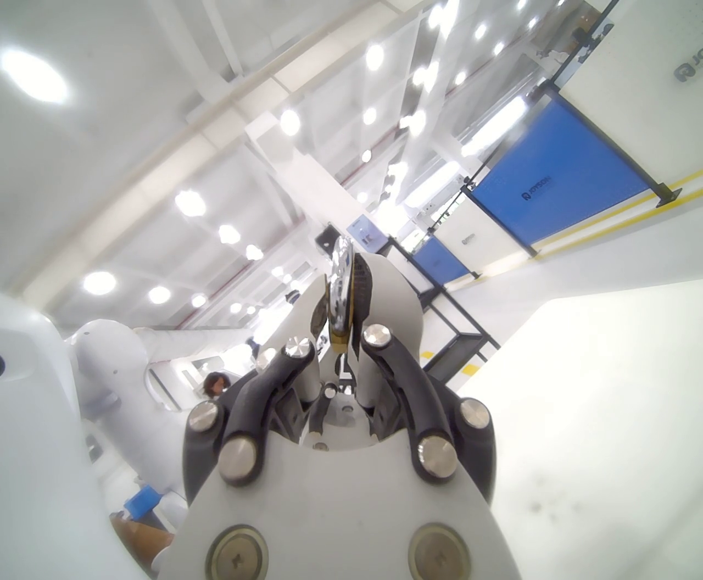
The Euclidean distance from the spot at <435, 332> to the lock seen at <339, 308> measures 3.30 metres.
From the lens, the lock seen at <339, 308> is about 0.16 metres away.
Between the spot at <245, 106> and the spot at <442, 179>, the one closer to the camera is the spot at <245, 106>.
When the spot at <447, 143> and the spot at <435, 332> are compared by camera distance, the farther is the spot at <447, 143>.
